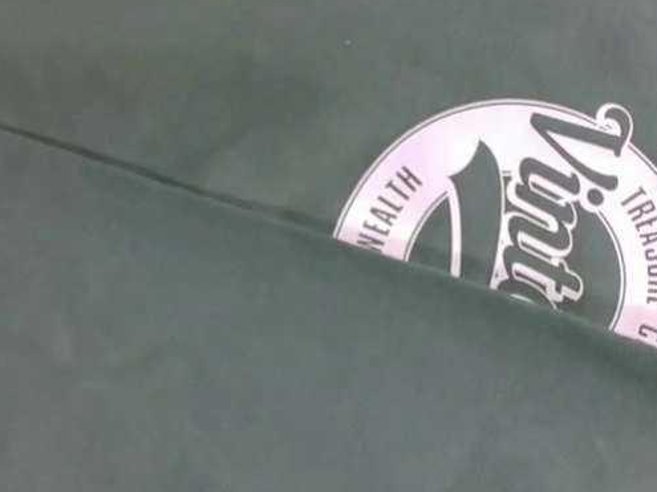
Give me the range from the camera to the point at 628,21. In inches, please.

around 11.3 in

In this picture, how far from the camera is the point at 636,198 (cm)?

around 27.4 cm

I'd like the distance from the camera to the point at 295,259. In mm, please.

around 285 mm

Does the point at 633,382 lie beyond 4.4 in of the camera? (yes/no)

yes

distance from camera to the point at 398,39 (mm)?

around 297 mm

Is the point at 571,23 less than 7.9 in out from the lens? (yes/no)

no

